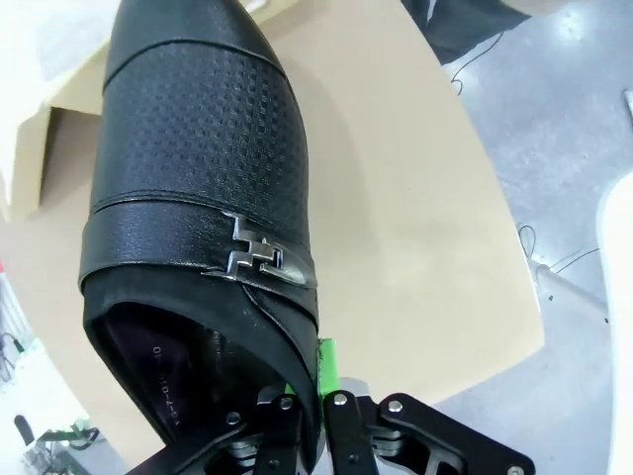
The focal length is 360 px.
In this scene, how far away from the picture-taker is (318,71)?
0.292m

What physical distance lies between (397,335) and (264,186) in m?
0.263

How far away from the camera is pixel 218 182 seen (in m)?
0.104

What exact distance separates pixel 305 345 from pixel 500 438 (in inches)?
67.10

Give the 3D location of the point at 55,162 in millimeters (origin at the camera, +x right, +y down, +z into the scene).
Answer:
(-301, -99, 334)

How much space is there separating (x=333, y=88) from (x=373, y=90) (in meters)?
0.035

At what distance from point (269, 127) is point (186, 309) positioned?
7.0 cm

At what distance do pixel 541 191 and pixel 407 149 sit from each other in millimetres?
1113

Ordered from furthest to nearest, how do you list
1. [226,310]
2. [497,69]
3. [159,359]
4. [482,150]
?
[497,69]
[482,150]
[159,359]
[226,310]

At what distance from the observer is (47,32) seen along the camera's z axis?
195 mm

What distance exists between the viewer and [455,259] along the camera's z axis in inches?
12.41

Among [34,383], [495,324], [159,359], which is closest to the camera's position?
[159,359]

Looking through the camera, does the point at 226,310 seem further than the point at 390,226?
No

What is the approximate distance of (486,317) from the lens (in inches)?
12.76

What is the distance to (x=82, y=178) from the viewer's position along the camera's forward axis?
33.5 centimetres

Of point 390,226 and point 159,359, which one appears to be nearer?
point 159,359

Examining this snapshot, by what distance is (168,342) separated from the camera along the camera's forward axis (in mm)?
116

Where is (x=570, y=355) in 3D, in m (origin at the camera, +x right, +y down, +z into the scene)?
(1.087, 0.458, 1.216)

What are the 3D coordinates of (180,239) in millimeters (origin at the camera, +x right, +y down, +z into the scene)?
(-36, -2, 92)

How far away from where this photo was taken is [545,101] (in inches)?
41.27

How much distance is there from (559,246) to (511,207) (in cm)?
26.8

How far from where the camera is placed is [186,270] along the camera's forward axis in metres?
0.091
